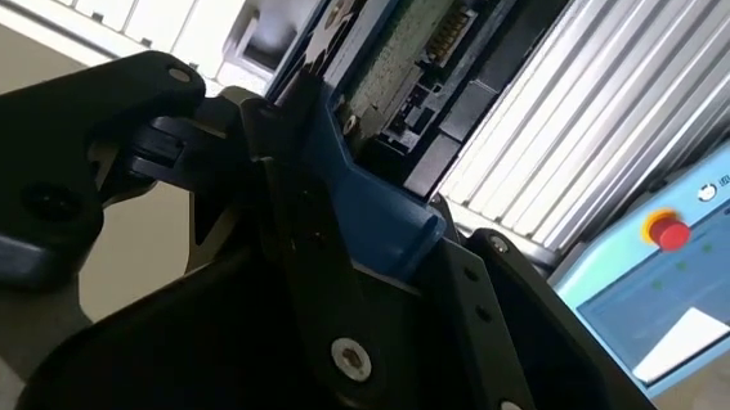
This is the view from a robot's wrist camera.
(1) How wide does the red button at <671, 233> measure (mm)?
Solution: around 30mm
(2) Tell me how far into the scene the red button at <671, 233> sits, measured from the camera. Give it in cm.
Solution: around 44.3cm
